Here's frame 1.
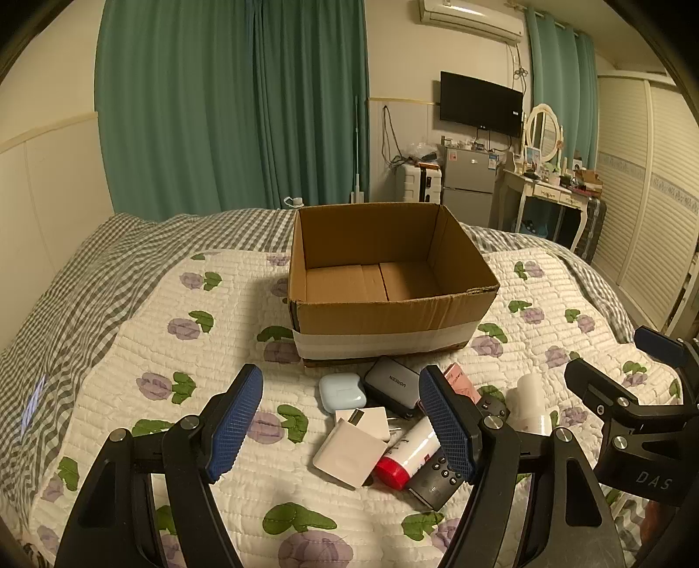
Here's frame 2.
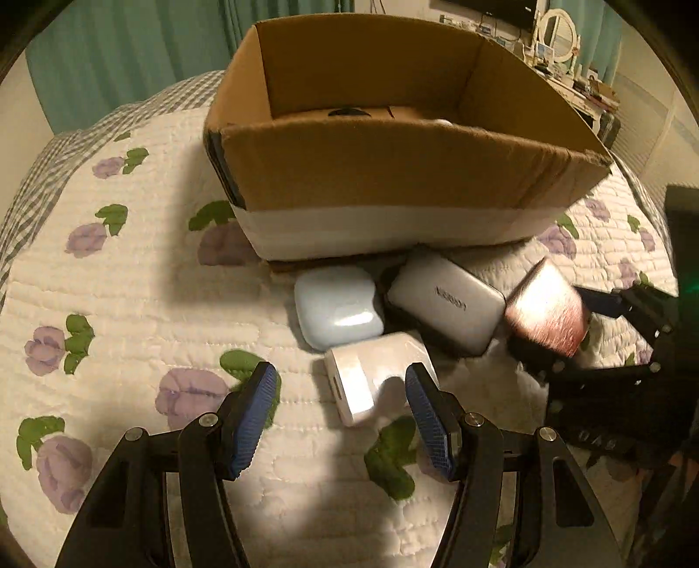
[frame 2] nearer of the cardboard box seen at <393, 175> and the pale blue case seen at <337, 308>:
The cardboard box
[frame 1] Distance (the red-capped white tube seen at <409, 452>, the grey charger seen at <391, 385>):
76 mm
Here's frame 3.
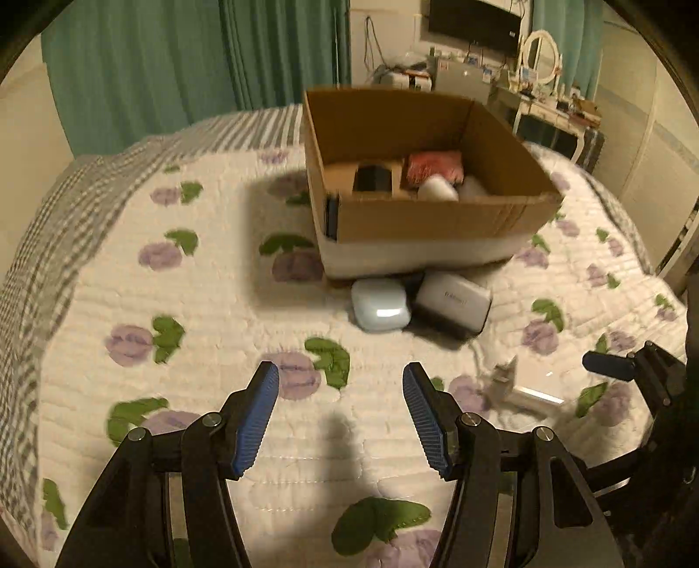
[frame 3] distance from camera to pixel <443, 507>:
108 mm
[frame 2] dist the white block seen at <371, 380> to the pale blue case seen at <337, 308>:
41 mm
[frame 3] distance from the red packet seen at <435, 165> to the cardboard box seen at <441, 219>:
165 mm
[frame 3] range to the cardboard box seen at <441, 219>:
164 mm
